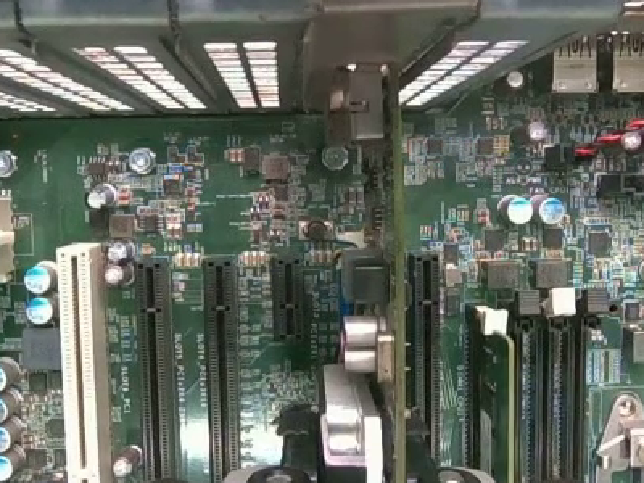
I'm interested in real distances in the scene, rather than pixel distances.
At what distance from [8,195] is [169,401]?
0.080 m

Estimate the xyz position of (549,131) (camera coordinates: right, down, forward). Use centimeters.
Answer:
(7.1, -3.5, 19.7)

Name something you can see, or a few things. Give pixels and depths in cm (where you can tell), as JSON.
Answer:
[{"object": "green motherboard", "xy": [221, 197], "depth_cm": 19.4}, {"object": "gpu", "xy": [393, 309]}, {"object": "memory stick", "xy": [493, 393], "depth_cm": 19.0}]

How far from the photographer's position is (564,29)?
0.093 m

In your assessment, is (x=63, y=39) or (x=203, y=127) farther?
(x=203, y=127)

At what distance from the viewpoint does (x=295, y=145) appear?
19.4 cm

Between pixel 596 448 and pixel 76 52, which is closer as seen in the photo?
pixel 76 52

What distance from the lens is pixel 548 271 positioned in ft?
0.649

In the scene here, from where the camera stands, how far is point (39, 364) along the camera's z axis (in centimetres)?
19.1

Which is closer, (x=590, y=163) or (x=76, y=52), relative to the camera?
(x=76, y=52)

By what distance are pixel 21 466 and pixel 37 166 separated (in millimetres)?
93

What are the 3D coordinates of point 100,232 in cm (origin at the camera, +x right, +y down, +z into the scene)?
(-6.8, -0.3, 19.3)

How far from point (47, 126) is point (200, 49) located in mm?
109

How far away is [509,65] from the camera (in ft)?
0.403

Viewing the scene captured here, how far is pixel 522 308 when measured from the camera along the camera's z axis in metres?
0.182

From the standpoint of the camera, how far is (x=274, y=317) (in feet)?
0.634

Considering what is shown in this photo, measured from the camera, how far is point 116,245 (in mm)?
188
